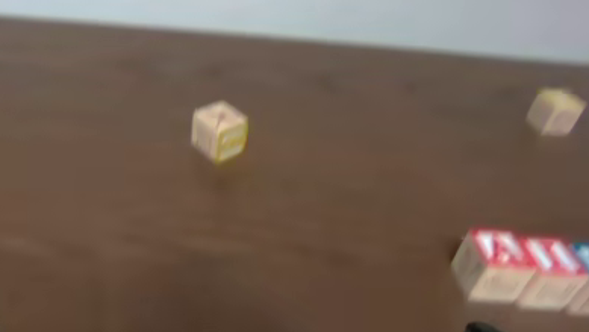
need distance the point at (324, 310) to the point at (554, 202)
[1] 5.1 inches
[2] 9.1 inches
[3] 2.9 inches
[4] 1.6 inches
[2] 9.1 inches
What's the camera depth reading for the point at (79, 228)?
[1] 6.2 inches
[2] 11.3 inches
[2] 11.3 inches
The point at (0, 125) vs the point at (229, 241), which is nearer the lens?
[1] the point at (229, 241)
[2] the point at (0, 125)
[1] the point at (229, 241)
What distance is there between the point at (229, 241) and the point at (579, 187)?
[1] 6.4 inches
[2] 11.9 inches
[2] 11.9 inches
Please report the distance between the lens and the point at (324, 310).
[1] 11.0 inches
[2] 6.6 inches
[1] 11.0 inches
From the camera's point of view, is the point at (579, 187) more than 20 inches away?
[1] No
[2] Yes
[1] No
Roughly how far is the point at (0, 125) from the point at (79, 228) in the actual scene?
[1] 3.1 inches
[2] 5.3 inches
[2] 5.3 inches
